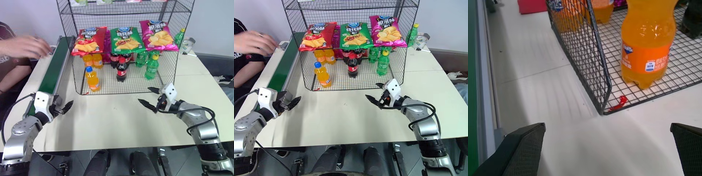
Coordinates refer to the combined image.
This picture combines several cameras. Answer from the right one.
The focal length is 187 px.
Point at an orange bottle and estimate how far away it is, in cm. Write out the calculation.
Position in the image: (647, 42)
Edge pixels: (621, 43), (671, 45)
Size in pixels = √((671 − 621)² + (45 − 43)²) = 50 px
Physical size ≈ 5.6 cm
Distance from the camera = focal length × physical size / size in pixels = 187 × 5.6 / 50 = 20.9 cm
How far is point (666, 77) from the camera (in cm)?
26.9
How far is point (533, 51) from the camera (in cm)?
33.5
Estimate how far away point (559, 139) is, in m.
0.213
